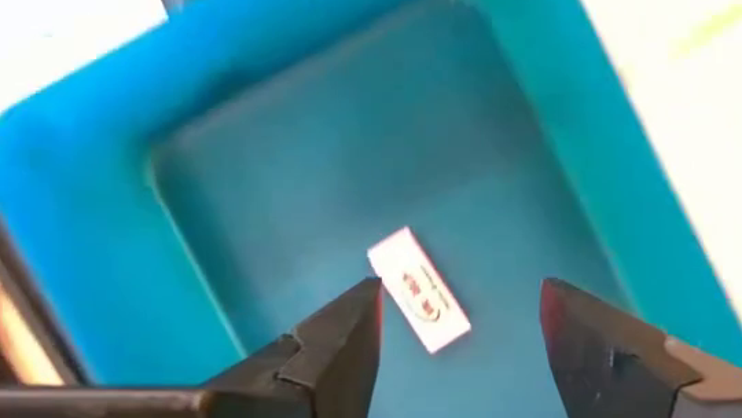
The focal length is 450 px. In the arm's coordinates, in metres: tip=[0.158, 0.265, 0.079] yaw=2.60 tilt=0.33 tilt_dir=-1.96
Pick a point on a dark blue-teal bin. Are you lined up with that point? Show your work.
Dark blue-teal bin: at (351, 103)
Where the gripper would land: (463, 261)
Error right in the picture ~ -0.049 m
Error up in the picture ~ 0.071 m
Picture right, in the arm's axes = (cos(yaw), sin(yaw)) = (cos(2.60), sin(2.60)) = (-0.857, 0.516)
Picture up, in the arm's axes = (-sin(yaw), cos(yaw)) = (-0.516, -0.857)
Move = error right * picture right + error up * picture up = -0.049 * (-0.857, 0.516) + 0.071 * (-0.516, -0.857) = (0.005, -0.086) m
Target = tip + move = (0.158, 0.265) + (0.005, -0.086) = (0.163, 0.179) m
Length of the move = sqrt(0.005**2 + (-0.086)**2) = 0.086 m
Lined up (within 0.02 m)? 0.086 >= 0.02, so no
